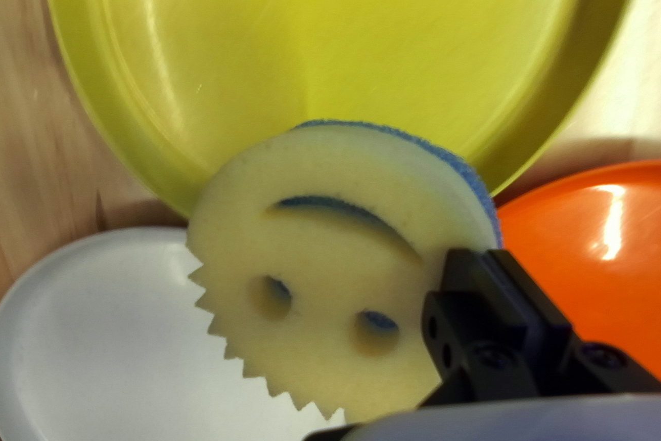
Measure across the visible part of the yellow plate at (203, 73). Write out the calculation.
Real size ≈ 22.6 cm
Edge pixels: (86, 107), (571, 107)
Size in the image = 571 - 86 = 485 px
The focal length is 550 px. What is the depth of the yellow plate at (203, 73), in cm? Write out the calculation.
Distance = focal length × real size / size in the image = 550 × 22.6 / 485 = 25.6 cm
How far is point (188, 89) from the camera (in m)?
0.277
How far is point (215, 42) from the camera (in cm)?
26.6
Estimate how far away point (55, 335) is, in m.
0.355
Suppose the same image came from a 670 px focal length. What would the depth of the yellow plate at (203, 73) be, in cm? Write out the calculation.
Distance = focal length × real size / size in the image = 670 × 22.6 / 485 = 31.2 cm
